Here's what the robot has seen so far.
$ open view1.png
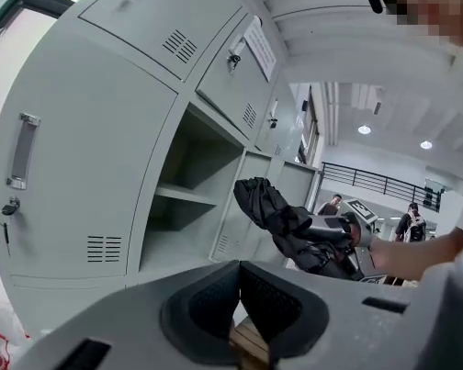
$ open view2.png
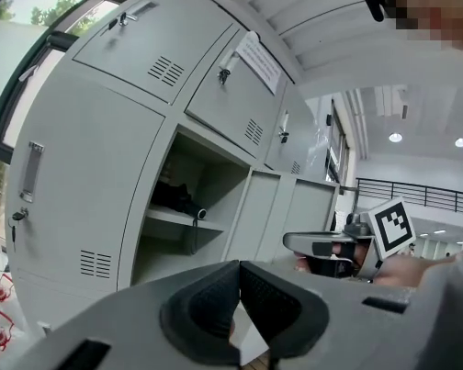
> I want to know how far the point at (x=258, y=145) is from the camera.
440 mm
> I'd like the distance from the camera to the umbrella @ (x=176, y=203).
425 mm
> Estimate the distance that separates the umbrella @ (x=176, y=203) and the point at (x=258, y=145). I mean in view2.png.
324 mm
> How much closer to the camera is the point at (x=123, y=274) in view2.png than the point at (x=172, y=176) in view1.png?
473 mm
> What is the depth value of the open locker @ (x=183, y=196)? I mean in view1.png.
390 mm
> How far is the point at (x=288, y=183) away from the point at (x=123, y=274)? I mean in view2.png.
469 mm
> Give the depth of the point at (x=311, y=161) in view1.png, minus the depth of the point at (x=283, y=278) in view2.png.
5209 mm
